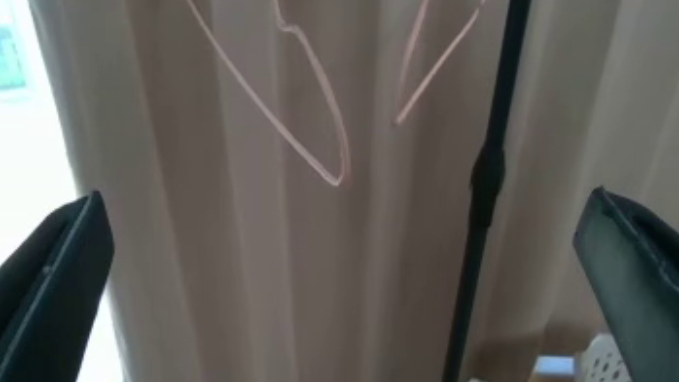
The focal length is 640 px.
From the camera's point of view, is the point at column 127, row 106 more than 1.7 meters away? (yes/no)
No
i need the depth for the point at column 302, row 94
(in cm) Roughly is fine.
86 centimeters
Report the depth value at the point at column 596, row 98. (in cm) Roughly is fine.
104 centimeters
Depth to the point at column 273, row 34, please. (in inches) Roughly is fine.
31 inches
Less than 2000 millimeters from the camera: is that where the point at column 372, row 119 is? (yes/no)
Yes
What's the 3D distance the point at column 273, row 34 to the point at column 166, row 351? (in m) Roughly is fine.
0.53 meters
